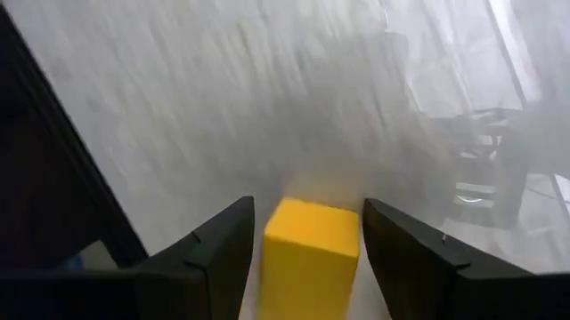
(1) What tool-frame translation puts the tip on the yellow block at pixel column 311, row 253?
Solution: The displacement from the fingertips to the yellow block at pixel column 311, row 253 in the end-effector frame is 0.3 cm to the left, 0.2 cm down and 2.3 cm back.
